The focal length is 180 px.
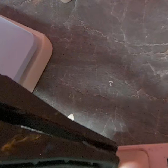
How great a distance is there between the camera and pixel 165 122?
0.17 metres

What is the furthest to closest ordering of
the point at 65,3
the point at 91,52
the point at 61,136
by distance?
the point at 65,3, the point at 91,52, the point at 61,136

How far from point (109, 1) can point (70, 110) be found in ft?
0.44

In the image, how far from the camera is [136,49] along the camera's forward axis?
201 millimetres

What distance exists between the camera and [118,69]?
0.669 ft

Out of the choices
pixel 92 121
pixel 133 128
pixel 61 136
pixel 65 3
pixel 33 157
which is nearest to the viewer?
pixel 33 157

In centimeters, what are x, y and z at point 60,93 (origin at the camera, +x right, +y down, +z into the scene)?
(-2.6, 1.0, 22.8)

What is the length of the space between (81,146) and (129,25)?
0.512 ft

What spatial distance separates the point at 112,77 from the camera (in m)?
0.20

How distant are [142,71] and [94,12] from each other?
9.7 centimetres

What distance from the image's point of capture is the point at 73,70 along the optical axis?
0.23m

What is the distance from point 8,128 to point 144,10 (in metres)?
0.19

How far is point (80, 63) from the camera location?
0.23 m

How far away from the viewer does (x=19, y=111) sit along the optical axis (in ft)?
0.33

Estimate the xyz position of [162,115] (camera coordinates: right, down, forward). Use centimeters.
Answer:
(7.9, 3.0, 17.3)

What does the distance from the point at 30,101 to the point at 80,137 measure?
0.03 metres

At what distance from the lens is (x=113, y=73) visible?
206 mm

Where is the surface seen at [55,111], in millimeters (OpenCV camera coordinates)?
(-15, 15, 109)

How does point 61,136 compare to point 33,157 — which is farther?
point 61,136

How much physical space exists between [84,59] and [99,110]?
0.06 metres

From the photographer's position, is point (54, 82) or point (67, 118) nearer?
point (67, 118)

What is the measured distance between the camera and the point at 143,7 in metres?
0.21

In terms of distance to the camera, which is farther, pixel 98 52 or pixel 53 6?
pixel 53 6
